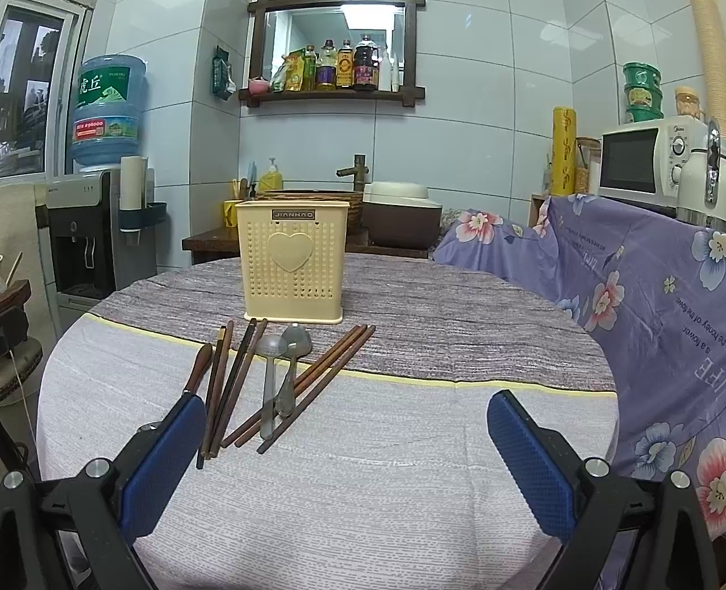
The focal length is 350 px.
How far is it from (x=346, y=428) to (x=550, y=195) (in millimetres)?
1262

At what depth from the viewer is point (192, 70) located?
91.0 cm

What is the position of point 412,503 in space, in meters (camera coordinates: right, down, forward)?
(0.032, 0.130, 0.189)

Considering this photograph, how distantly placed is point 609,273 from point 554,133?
0.68 metres

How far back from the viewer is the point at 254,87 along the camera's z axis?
119.5 cm

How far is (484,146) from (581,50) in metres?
0.69

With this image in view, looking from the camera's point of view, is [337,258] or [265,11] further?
[265,11]

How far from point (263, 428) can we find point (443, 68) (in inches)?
58.15

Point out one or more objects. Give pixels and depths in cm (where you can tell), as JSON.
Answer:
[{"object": "microwave", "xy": [652, 161]}, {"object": "pile held dark wooden chopsticks", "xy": [232, 383], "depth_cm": 30.4}, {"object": "round table", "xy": [402, 496], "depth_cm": 19.5}, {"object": "cream perforated utensil holder", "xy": [292, 263], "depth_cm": 42.7}]

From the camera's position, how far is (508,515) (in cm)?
17.4

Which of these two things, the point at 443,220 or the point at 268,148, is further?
the point at 268,148

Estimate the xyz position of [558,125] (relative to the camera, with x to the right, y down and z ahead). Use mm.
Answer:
(746, -633, 1054)

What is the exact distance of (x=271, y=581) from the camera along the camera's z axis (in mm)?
129

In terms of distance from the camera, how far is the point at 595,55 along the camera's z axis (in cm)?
90.9

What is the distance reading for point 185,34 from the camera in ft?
2.82

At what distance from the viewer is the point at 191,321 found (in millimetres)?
434

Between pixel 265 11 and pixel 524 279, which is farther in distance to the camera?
pixel 265 11

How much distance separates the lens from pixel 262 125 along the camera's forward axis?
133.9 centimetres
